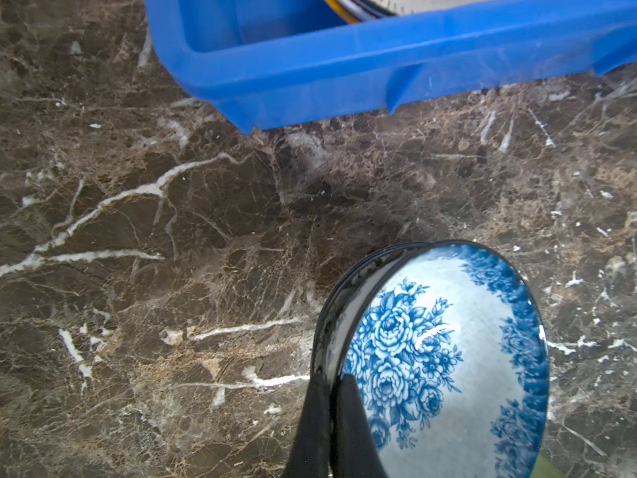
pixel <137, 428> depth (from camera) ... 0.212 m
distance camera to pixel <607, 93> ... 0.192 m
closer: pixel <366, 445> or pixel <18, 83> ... Pixel <366, 445>
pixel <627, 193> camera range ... 0.196 m
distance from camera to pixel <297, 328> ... 0.205 m
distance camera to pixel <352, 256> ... 0.202 m
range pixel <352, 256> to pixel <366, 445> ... 0.143 m
